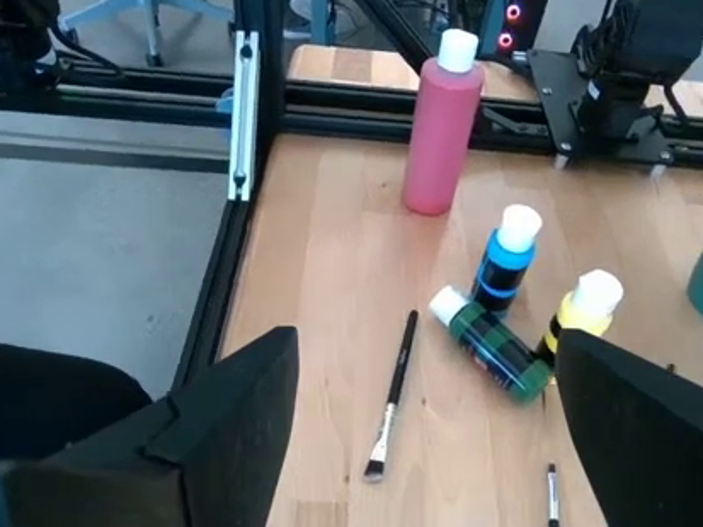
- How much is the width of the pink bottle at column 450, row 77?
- Close to 47 millimeters.
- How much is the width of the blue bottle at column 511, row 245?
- Close to 30 millimeters.
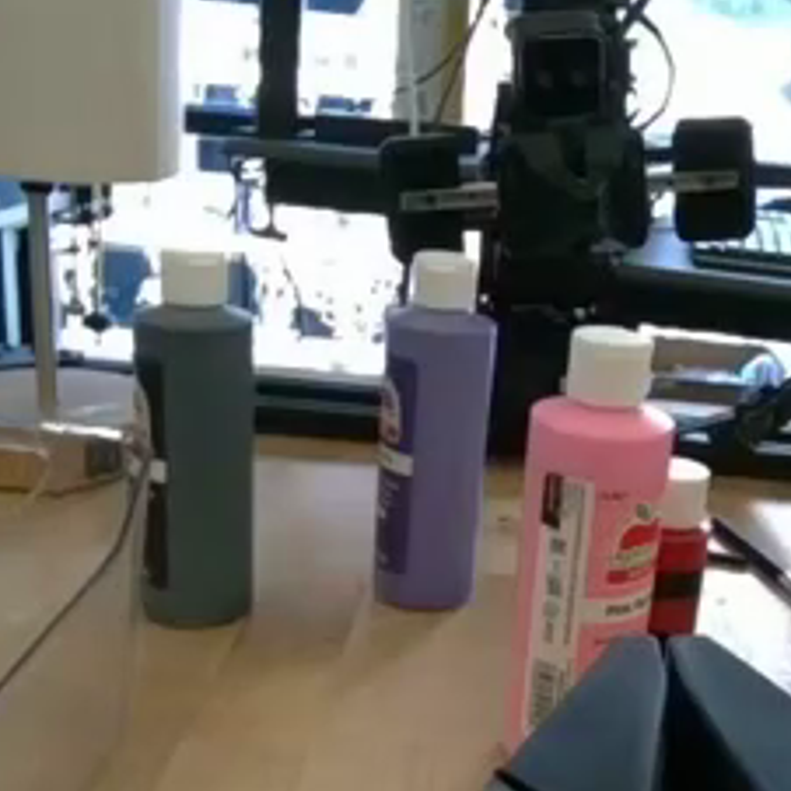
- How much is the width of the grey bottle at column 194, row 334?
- Close to 42 millimeters.
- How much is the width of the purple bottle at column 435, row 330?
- Close to 46 millimeters.
